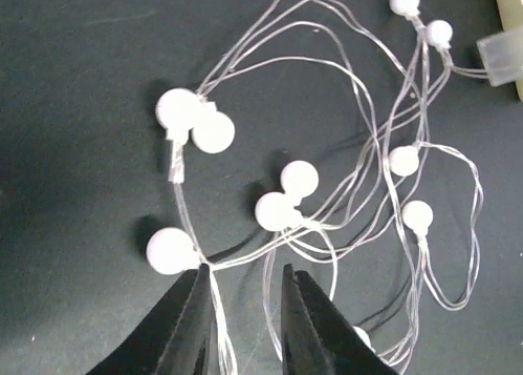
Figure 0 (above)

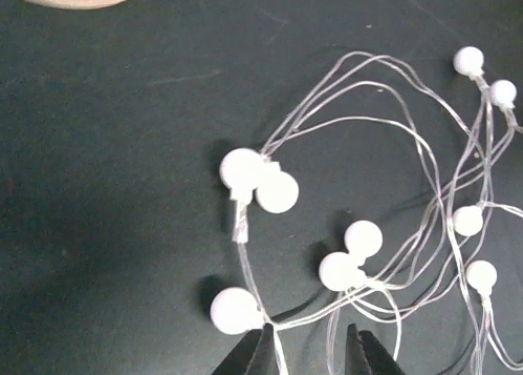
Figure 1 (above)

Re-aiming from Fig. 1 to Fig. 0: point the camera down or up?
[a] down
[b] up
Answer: [a]
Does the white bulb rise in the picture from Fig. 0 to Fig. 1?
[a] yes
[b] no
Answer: [b]
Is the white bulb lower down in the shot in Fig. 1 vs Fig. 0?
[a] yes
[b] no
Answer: [a]
